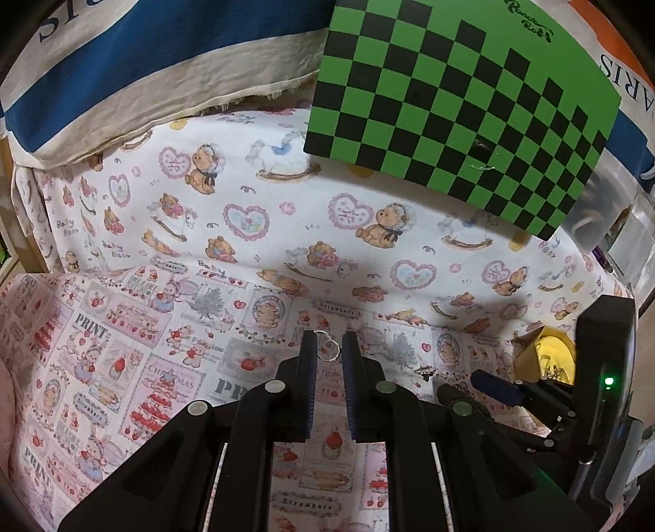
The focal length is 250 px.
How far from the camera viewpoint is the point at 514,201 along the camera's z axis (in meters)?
0.11

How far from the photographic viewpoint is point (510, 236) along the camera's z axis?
0.15m

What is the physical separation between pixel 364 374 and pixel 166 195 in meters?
0.19

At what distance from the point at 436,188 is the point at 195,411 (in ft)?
0.48

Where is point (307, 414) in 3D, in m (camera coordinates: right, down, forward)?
(-0.006, 0.045, 0.070)

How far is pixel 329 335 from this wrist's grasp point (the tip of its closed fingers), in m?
0.07

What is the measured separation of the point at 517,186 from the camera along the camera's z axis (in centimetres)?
10.5

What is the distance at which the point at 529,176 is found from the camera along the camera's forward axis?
0.10m

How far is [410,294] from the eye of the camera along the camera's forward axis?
0.674ft

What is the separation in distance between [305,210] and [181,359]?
14.2 cm

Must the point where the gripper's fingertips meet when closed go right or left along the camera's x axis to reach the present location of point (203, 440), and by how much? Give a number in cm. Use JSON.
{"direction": "left", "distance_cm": 3.5}

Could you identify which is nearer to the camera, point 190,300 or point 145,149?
point 145,149

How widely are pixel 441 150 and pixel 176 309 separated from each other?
22.5 cm

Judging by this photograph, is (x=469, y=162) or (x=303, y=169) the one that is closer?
(x=469, y=162)

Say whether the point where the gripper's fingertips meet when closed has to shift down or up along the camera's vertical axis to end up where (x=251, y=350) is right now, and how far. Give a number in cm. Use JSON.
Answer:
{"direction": "down", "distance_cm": 2.4}

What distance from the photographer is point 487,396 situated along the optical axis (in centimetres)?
18.4

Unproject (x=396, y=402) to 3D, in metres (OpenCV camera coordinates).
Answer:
(0.022, 0.041, 0.071)

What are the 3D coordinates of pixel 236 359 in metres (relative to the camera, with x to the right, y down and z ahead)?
(-0.066, 0.064, 0.170)

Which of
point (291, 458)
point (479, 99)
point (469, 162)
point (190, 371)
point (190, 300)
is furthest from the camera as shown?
point (190, 300)

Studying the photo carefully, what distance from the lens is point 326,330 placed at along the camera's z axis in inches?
8.17

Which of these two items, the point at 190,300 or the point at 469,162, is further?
the point at 190,300

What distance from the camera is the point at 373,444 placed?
14.6 cm

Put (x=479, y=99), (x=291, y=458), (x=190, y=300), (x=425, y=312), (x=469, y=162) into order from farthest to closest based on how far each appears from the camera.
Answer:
(x=425, y=312) > (x=190, y=300) > (x=291, y=458) > (x=469, y=162) > (x=479, y=99)

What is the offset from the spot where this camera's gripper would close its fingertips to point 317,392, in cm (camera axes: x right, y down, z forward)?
(-0.6, 5.1, 3.6)

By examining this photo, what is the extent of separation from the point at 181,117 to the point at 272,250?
0.13 metres

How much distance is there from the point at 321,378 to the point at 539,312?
0.803 feet

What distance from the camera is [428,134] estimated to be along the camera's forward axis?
3.87 inches
